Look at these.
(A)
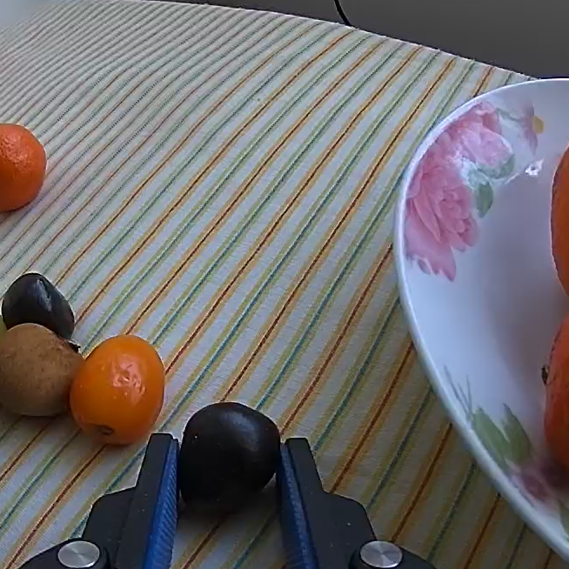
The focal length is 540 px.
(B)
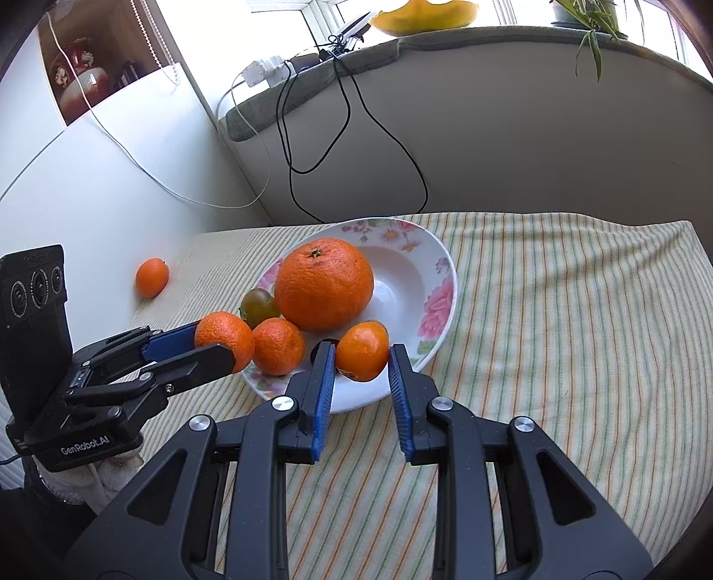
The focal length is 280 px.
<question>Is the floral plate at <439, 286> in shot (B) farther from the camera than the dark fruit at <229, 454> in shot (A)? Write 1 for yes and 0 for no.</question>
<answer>1</answer>
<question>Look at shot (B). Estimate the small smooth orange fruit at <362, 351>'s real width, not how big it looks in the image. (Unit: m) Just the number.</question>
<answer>0.023</answer>
